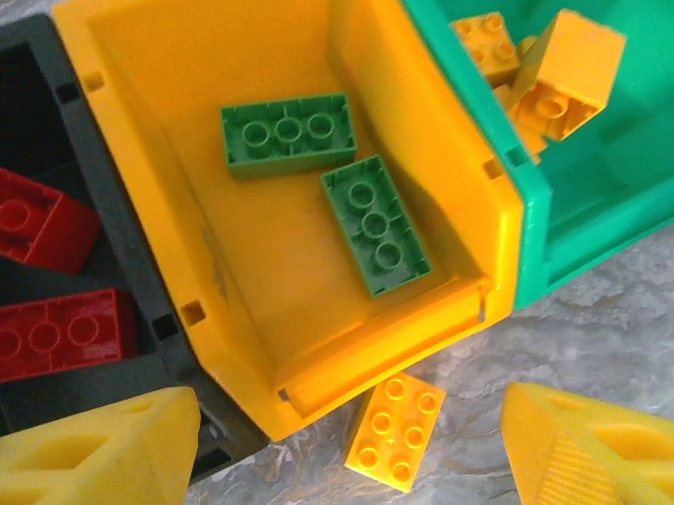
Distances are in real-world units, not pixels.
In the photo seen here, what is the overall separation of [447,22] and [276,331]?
15.4 centimetres

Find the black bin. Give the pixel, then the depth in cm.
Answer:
(64, 157), 20.8 cm

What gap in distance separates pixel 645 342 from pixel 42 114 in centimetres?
31.8

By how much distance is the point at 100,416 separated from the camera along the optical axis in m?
0.075

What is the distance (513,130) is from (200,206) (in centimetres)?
15.1

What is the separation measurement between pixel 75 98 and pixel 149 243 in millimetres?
58

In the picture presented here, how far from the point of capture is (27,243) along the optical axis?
174 millimetres

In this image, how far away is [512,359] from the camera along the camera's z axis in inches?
8.52

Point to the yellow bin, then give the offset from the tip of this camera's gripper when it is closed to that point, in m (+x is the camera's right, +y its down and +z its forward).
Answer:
[262,316], offset (-0.041, -0.004, 0.112)

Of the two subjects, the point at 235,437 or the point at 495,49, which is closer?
the point at 235,437

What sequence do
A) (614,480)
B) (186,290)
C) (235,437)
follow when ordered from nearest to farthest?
(614,480) < (186,290) < (235,437)

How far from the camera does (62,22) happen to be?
14.6 cm

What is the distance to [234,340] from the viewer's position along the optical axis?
13.9 centimetres

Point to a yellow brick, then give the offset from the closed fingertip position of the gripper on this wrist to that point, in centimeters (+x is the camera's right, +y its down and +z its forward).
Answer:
(398, 431), offset (2.4, 4.6, 9.3)

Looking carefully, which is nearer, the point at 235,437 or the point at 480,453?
the point at 235,437

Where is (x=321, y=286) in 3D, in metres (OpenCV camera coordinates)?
(-0.010, 0.017, 0.211)

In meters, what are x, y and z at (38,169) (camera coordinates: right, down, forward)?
(-0.154, -0.042, 0.208)

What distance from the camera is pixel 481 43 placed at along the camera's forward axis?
19.9cm

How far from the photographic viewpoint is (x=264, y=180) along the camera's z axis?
0.219 m

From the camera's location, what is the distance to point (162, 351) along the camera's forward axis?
0.129 metres
